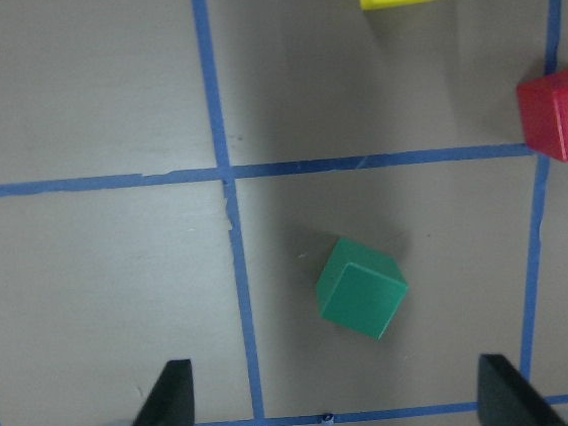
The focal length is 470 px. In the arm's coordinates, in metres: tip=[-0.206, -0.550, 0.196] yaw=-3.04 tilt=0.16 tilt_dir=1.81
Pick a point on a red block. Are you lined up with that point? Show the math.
Red block: pixel (567, 106)
Where the gripper would land: (306, 201)
Gap right in the picture ≈ 0.166 m
Gap up in the picture ≈ 0.073 m
Picture right, in the arm's axes = (cos(yaw), sin(yaw)) = (cos(-3.04), sin(-3.04)) = (-0.995, -0.101)
Picture up, in the arm's axes = (-sin(yaw), cos(yaw)) = (0.101, -0.995)
Move = gap right * picture right + gap up * picture up = 0.166 * (-0.995, -0.101) + 0.073 * (0.101, -0.995) = (-0.158, -0.089) m
New position = tip + move = (-0.206, -0.550) + (-0.158, -0.089) = (-0.364, -0.639) m
Length of the move = sqrt((-0.158)^2 + (-0.089)^2) = 0.181 m
Lined up (within 0.02 m)? 0.181 >= 0.02, so no
